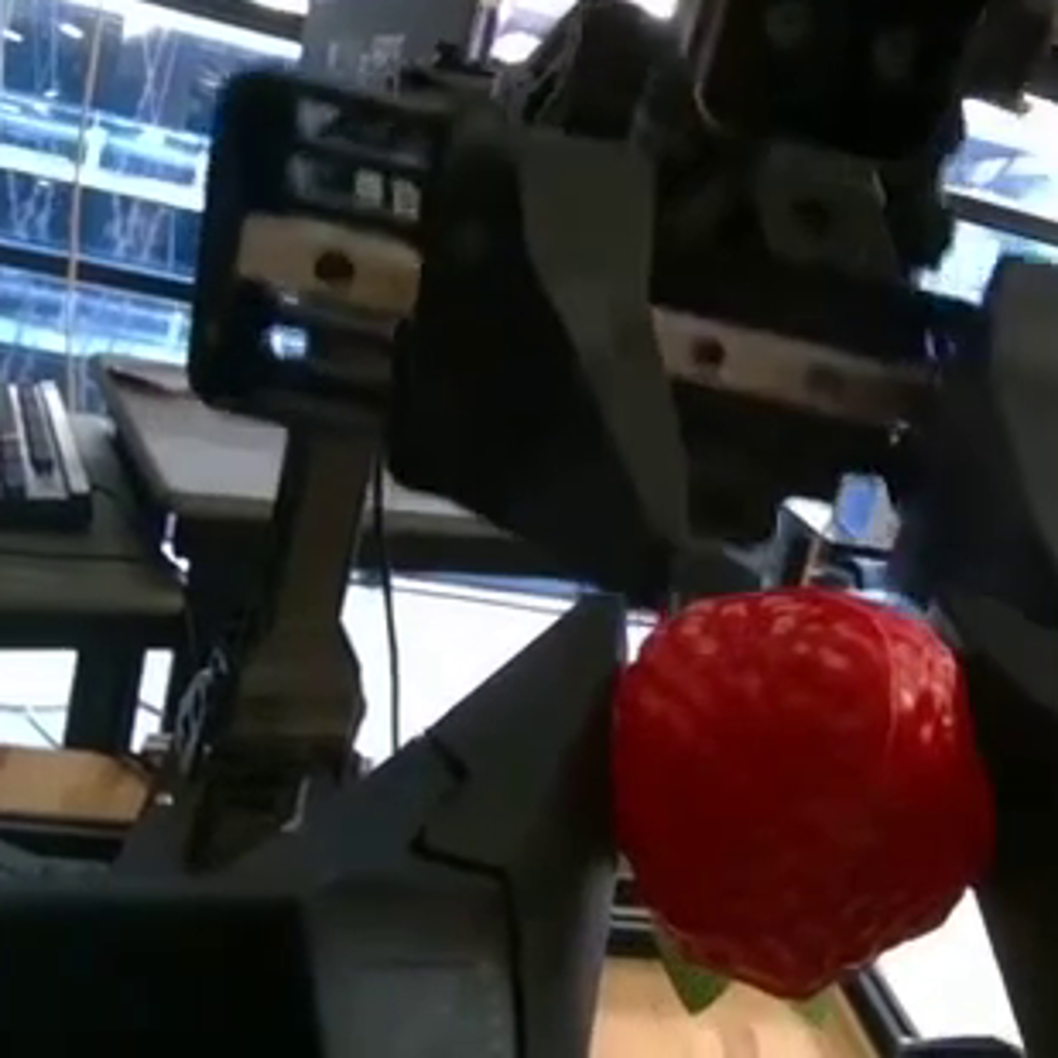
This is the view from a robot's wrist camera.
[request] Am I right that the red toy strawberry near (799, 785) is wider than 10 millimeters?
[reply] yes
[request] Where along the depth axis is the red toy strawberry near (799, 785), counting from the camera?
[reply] 3.2 inches
